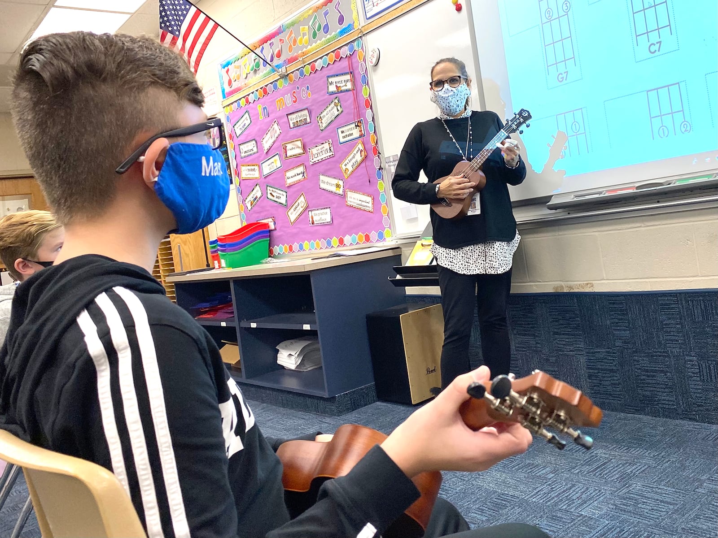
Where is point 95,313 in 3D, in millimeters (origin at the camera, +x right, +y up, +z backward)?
(-261, -44, -576)

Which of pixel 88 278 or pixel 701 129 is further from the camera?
pixel 701 129

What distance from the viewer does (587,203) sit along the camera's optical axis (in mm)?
2361

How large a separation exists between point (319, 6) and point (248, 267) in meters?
1.64

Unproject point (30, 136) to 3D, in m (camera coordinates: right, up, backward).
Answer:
(-0.43, 0.17, -0.77)

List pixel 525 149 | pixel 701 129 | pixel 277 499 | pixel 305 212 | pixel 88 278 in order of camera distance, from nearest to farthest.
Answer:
pixel 88 278, pixel 277 499, pixel 701 129, pixel 525 149, pixel 305 212

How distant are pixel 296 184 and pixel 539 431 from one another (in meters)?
3.57

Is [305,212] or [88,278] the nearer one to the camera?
[88,278]

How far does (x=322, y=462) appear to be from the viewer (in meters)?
1.05

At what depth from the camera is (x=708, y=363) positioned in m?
2.12

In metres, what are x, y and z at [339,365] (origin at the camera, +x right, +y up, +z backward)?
(-0.10, -0.51, -3.05)

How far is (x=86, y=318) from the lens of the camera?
57 centimetres

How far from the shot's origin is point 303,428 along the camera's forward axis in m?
2.91

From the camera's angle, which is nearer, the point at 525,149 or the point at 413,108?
the point at 525,149

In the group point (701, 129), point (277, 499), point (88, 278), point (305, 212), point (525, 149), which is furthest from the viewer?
point (305, 212)

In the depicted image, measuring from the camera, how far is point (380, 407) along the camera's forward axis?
3.05 metres

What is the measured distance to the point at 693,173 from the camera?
2.09 metres

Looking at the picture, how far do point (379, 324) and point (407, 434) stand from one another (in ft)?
8.08

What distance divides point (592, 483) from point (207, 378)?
65.5 inches

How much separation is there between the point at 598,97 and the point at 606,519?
5.13ft

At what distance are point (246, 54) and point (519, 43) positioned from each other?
7.67 ft

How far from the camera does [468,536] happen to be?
0.64 metres

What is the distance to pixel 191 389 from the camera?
55cm
